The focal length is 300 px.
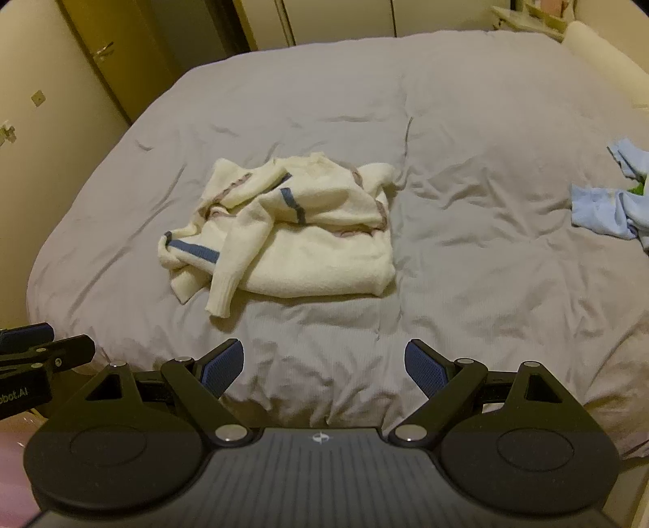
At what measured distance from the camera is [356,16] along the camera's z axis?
151.7 centimetres

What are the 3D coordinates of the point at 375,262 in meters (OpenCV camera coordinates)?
(0.071, -0.021, 0.430)

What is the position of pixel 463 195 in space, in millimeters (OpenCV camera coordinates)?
(255, -154, 510)

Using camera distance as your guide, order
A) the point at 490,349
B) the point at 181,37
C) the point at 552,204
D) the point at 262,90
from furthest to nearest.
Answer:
the point at 181,37
the point at 262,90
the point at 552,204
the point at 490,349

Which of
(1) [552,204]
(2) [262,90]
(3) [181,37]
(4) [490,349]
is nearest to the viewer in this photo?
(4) [490,349]

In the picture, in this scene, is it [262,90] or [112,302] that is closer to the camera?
[112,302]

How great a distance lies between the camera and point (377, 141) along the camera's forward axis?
0.636 metres

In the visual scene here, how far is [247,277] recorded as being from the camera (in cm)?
44.6

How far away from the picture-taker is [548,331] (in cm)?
35.1

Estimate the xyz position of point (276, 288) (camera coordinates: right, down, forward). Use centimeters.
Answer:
(-7.3, 1.5, 44.2)

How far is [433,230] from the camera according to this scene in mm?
493

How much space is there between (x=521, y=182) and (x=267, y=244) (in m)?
0.481

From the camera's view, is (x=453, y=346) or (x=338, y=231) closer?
(x=453, y=346)

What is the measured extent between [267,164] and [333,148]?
0.156 m

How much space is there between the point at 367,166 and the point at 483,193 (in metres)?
0.223

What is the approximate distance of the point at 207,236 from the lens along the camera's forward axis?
1.672ft

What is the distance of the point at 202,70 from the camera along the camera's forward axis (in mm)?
1168

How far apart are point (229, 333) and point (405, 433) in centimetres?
42.9

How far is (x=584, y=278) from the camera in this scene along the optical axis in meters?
0.371

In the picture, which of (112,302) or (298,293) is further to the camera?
(112,302)

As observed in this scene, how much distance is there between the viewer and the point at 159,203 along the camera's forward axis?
67.6 centimetres

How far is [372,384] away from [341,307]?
0.394 feet

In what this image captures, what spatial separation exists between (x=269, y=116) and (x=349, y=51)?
52.5 centimetres
